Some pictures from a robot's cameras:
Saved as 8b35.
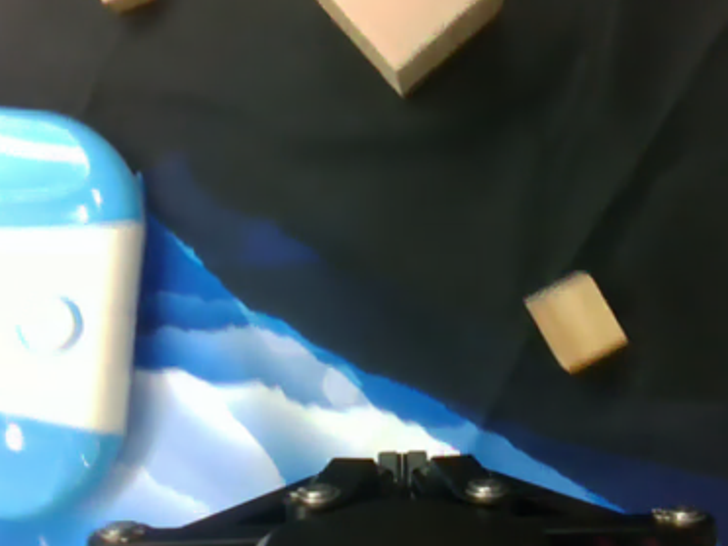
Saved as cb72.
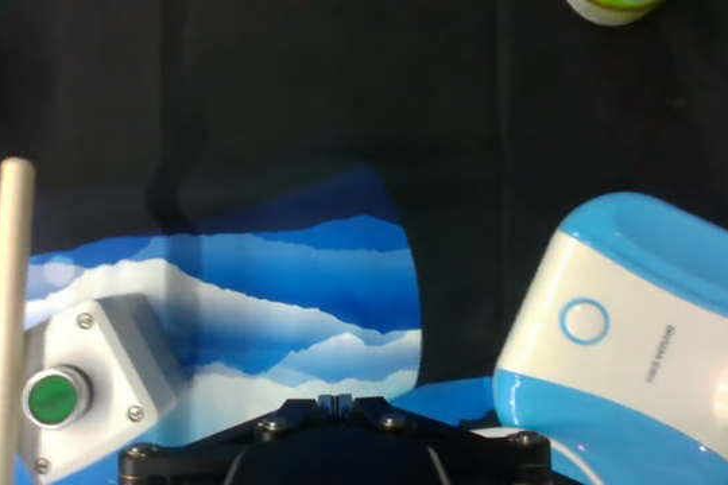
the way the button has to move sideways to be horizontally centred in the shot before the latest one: right.
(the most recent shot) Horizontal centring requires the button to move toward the left.
